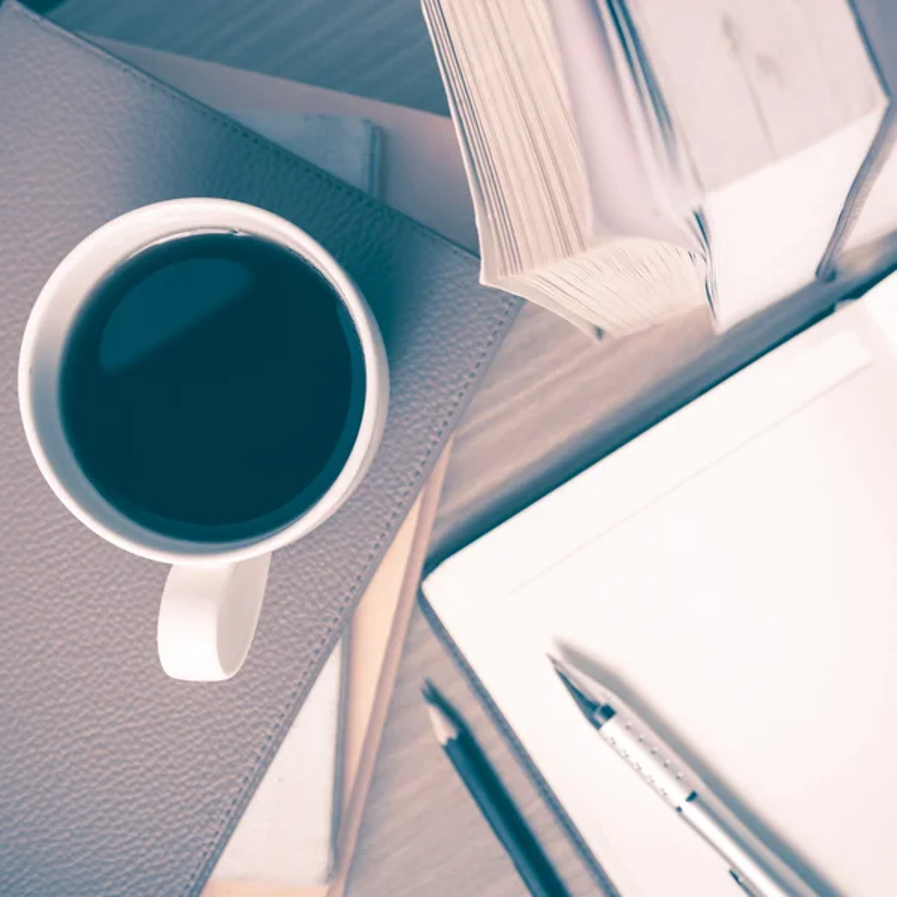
(1) Does the white coffee mug at (198,567) measure wider than 15 cm across? Write 1 for yes and 0 for no.
Solution: 0
(2) Can you tell whether the black coffee in mug at (213,386) is broader than 10 cm? Write 1 for yes and 0 for no.
Solution: 0
(3) What's the mug handle's width? I need it in cm. No need to be exact.
Solution: 2
(4) What length does the pen tip at (574,686) have? I need it in cm. No need to be exact.
Solution: 2
(5) How much is the distance from the pen tip at (574,686) to the mug handle at (210,618)? I need it in cm. No need to be exact.
Solution: 11
(6) Tell me which of the pen tip at (574,686) and the mug handle sits nearer to the lens.
Solution: mug handle
